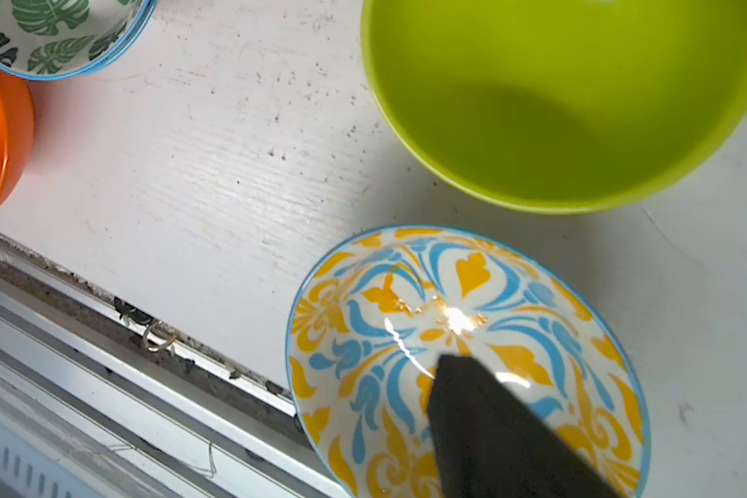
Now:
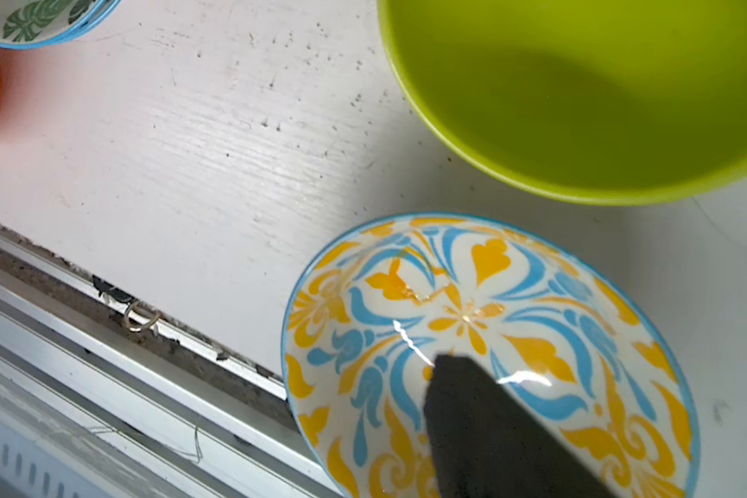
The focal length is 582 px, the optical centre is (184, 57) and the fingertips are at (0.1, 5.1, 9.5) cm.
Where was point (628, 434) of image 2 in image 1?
[595, 427]
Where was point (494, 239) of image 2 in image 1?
[473, 252]
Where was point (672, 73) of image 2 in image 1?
[613, 100]
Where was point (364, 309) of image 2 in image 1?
[361, 322]
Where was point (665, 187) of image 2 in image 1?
[609, 196]
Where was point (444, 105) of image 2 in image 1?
[422, 131]
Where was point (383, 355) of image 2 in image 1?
[380, 365]
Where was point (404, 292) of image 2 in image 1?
[398, 305]
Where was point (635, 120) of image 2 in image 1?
[583, 142]
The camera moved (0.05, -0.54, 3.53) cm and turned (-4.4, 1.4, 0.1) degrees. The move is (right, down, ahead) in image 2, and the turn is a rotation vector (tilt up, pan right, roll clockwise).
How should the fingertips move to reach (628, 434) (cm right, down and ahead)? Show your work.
Same point in image 1: (595, 427)
Lens distortion: small
Without the rotation = (595, 427) rotated by (4.4, -1.4, -0.1) degrees = (558, 361)
Disparity in y = 361 − 434 = -73 px
Pixels from centre = 361 − 57 = 304 px
Depth = (focal length × move down − pixels from centre × move ahead) / disparity = (582 × (-0.54) − 304 × 3.53) / (-73) = (-314.28 − 1073.12) / (-73) = -1387.4 / (-73) = 19.0 cm
Right of the camera ≈ 14.6 cm
Down from the camera ≈ 11.6 cm
Offset = (right, down, depth) − fingertips = (14.6, 11.6, 19.0) − (0.1, 5.1, 9.5) = (14.5, 6.5, 9.5) cm
If I closed now, would that point be between the fingertips? no
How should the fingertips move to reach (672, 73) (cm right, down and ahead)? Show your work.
Same point in image 1: (613, 100)
Lens distortion: small
Without the rotation = (613, 100) rotated by (4.4, -1.4, -0.1) degrees = (590, 54)
Disparity in x = 590 − 672 = -82 px
Pixels from centre = 590 − 184 = 406 px
Depth = (focal length × move right − pixels from centre × move ahead) / disparity = (582 × 0.05 − 406 × 3.53) / (-82) = (29.1 − 1433.18) / (-82) = -1404.08 / (-82) = 17.1 cm
Right of the camera = (x − centre x) × depth / focal length = (672 − 184) × 17.1 / 582 = 14.3 cm
Down from the camera = (y − centre y) × depth / focal length = (73 − 57) × 17.1 / 582 = 0.5 cm
Offset = (right, down, depth) − fingertips = (14.3, 0.5, 17.1) − (0.1, 5.1, 9.5) = (14.2, -4.6, 7.6) cm
If I closed now, would that point be between the fingertips? no
